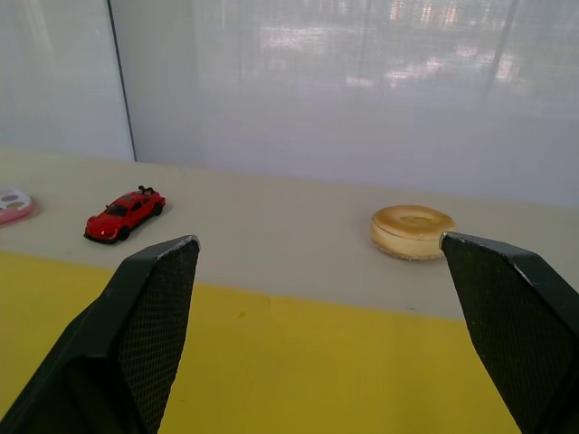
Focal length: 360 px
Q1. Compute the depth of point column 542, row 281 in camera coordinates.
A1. approx. 2.6 in

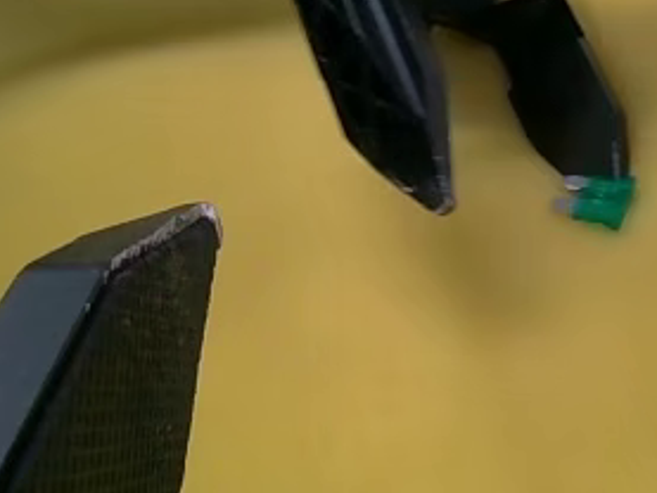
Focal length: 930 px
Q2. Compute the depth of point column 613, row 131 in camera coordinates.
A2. approx. 9.6 in

